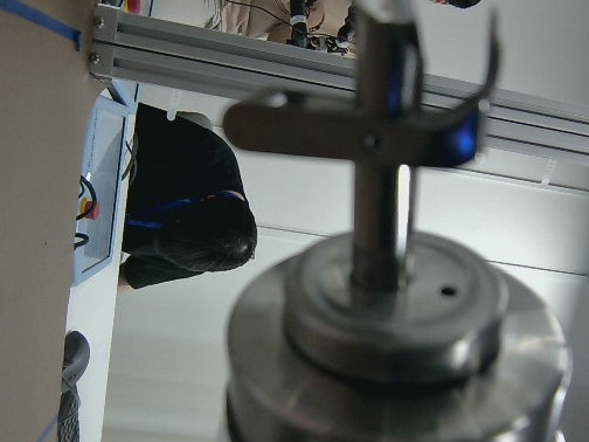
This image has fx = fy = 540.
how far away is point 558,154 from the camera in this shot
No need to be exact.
57 centimetres

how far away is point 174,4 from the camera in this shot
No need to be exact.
132 centimetres

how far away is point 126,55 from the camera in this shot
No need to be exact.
52 centimetres

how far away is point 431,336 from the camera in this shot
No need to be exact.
13 centimetres

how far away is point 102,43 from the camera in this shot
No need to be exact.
52 centimetres

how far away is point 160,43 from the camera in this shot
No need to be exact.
52 centimetres

